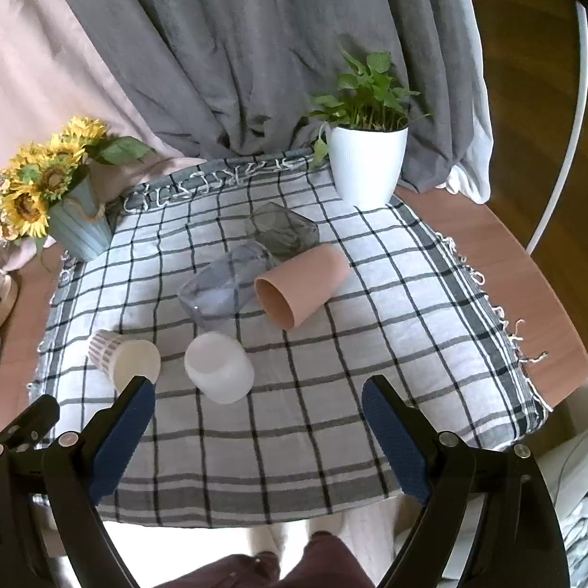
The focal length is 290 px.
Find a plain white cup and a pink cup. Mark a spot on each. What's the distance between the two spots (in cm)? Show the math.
Plain white cup: at (218, 363), depth ≈ 27.7 cm
Pink cup: at (291, 291), depth ≈ 31.0 cm
Difference in the image plane ≈ 10.3 cm
Depth difference = 31.0 - 27.7 = 3.3 cm
Straight-line distance = √(difference in the image plane² + depth difference²) = √(10.3² + 3.3²) = 10.8 cm
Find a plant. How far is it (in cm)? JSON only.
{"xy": [367, 103], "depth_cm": 35.8}
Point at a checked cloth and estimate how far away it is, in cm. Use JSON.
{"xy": [294, 451], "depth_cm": 26.8}
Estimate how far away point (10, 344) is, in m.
0.444
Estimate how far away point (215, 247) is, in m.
0.475
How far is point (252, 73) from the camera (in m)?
0.390
